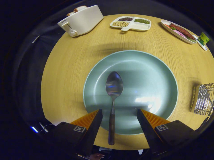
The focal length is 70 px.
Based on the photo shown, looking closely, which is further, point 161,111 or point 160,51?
point 160,51

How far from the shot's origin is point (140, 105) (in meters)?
0.135

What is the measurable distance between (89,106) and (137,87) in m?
0.117

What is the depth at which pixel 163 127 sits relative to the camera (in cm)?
4.7

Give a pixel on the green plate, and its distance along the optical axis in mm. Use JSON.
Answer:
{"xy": [153, 73], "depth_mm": 138}

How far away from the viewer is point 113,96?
0.505 ft

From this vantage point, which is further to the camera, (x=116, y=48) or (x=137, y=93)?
(x=116, y=48)

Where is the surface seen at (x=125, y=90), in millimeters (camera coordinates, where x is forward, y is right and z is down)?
(152, 39, 27)

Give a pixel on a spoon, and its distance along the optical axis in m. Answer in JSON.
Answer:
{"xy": [113, 97], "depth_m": 0.153}

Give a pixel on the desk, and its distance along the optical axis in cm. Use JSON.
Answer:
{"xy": [69, 73], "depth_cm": 22.2}

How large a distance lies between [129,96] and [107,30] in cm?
28.4

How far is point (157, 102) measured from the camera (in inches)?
4.86

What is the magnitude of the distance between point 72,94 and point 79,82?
0.048 meters

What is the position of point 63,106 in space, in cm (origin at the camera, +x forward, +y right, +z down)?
(20.4, -15.8, 10.0)

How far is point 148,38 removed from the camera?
168 mm

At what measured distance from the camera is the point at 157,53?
5.96 inches

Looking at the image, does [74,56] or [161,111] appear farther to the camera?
[74,56]

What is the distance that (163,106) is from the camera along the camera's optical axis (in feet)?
0.375

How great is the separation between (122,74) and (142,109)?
0.100m

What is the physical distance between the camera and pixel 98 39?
8.74 inches
